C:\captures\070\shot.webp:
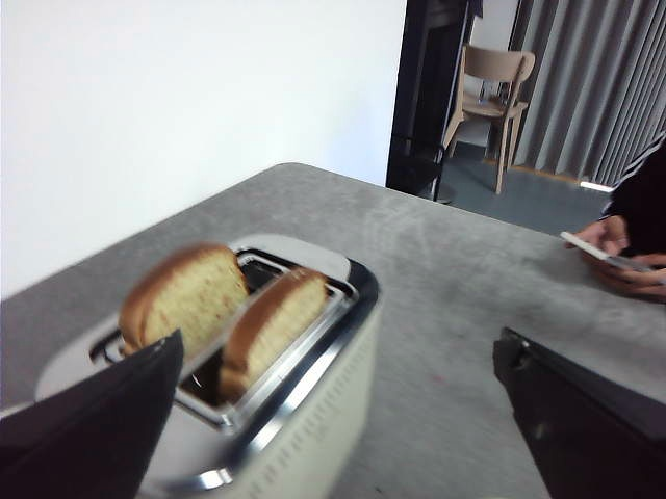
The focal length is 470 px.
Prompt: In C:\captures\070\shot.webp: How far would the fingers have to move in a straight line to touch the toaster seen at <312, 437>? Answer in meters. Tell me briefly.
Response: Distance is 0.233 m.

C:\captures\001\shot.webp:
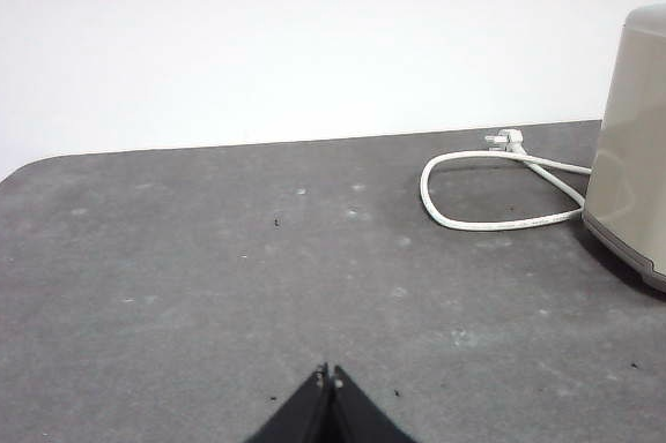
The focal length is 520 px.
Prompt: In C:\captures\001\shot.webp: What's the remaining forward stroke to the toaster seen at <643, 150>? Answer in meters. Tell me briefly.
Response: I'd say 0.253 m.

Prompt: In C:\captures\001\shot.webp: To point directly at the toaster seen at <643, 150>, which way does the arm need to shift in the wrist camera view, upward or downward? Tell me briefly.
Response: Up, in the camera frame.

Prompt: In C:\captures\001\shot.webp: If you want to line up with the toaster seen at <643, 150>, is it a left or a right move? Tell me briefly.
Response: Right, I think.

